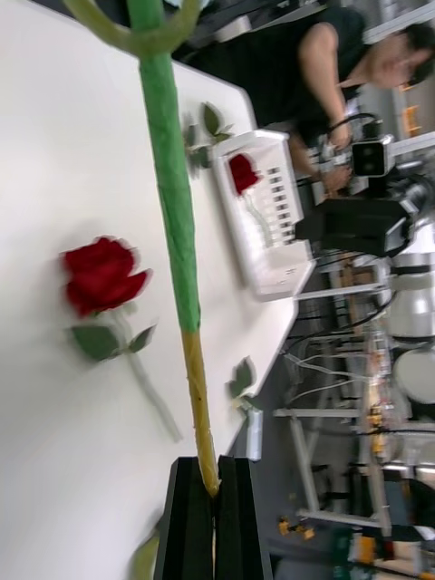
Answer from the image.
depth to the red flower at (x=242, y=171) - 78.5 centimeters
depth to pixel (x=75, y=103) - 44.5 centimeters
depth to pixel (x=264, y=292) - 85.0 centimeters
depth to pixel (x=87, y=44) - 48.0 centimeters
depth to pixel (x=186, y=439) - 55.7 centimeters
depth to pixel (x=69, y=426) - 37.1 centimeters
